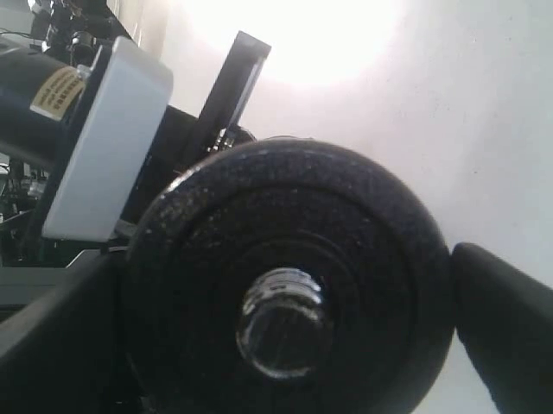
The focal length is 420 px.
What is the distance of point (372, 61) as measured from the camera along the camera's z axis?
0.348 metres

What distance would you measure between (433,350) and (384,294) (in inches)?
0.73

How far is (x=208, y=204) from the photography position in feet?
0.318

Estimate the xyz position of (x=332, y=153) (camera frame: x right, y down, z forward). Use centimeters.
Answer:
(1.3, -0.8, 9.7)

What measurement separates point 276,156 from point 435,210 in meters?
0.209

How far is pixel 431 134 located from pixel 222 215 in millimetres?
226

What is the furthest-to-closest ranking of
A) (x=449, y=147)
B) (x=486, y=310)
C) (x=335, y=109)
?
(x=335, y=109)
(x=449, y=147)
(x=486, y=310)

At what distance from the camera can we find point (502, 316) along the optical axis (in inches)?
3.37

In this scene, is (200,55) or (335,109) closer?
(335,109)

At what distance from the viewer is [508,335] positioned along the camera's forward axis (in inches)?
3.30

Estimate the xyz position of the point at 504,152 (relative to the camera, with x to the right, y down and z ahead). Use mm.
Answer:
(128, -20, 241)

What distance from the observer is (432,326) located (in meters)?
0.102

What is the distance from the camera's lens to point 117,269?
0.102 m

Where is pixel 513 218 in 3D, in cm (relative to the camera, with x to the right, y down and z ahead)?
(12.9, 1.7, 23.2)

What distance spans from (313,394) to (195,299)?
0.035 m

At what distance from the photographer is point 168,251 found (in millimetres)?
98

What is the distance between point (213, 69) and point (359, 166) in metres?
0.620

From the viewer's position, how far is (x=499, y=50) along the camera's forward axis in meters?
0.251

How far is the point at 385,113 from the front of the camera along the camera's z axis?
32.7 centimetres

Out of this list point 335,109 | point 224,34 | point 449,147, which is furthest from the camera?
point 224,34

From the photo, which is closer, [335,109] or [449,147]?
[449,147]

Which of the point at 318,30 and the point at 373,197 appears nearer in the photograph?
the point at 373,197

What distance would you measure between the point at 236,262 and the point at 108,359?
0.117 feet
